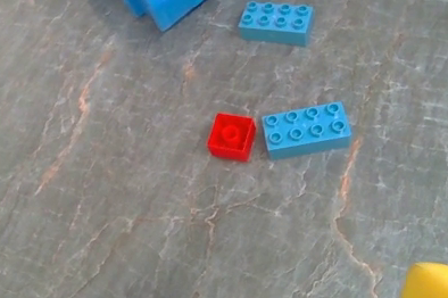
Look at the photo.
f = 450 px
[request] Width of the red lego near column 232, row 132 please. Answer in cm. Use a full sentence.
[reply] The real width of the red lego near column 232, row 132 is roughly 3.5 centimeters.
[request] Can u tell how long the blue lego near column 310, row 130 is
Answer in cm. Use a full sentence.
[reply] The length of the blue lego near column 310, row 130 is about 6.4 centimeters.
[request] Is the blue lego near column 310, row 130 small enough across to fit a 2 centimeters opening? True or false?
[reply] False
